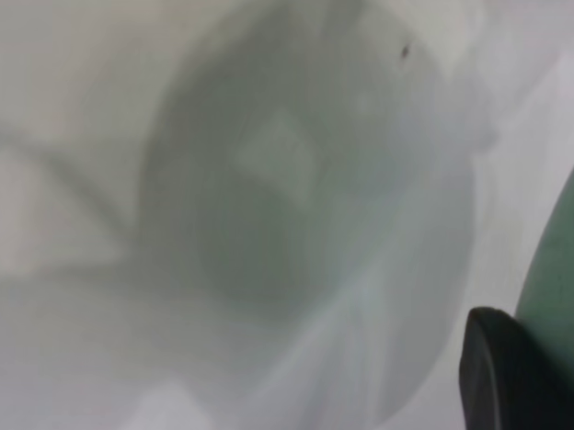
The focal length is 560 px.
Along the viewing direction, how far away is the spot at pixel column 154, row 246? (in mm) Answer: The camera is 192 mm from the spot at pixel column 154, row 246.
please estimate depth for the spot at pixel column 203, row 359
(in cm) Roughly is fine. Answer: The depth is 21 cm.
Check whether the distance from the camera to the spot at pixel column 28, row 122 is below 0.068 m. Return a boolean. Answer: False
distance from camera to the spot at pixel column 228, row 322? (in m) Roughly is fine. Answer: Roughly 0.22 m from the viewpoint.
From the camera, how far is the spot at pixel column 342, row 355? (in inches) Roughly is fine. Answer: Estimated at 10 in.
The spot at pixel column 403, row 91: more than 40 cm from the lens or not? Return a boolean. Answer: False
